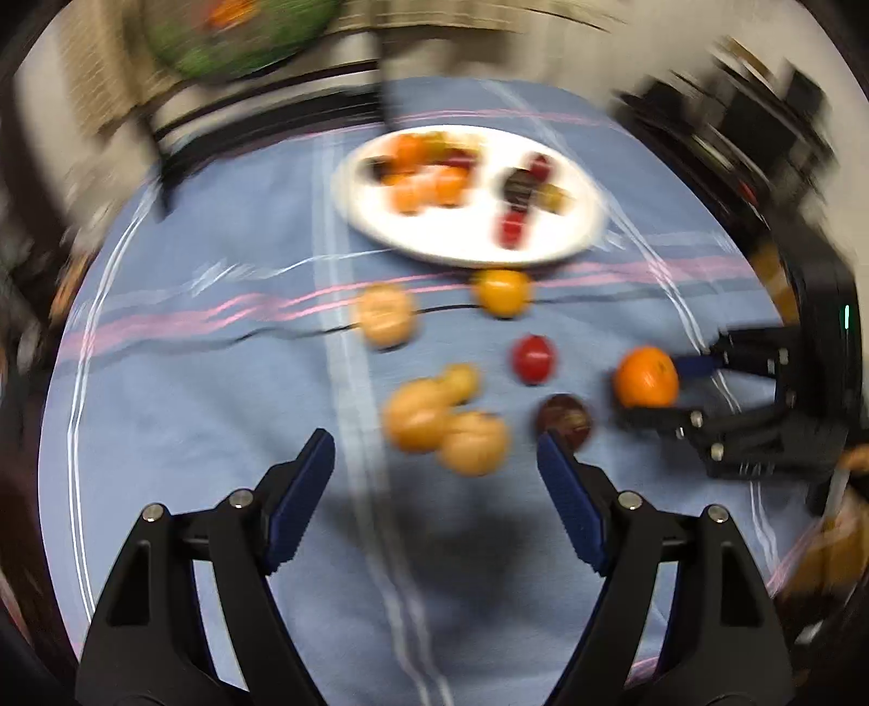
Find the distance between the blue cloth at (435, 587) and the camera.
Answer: Approximately 6.2 in
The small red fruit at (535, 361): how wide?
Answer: Approximately 1.2 in
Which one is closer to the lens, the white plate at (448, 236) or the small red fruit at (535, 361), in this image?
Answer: The small red fruit
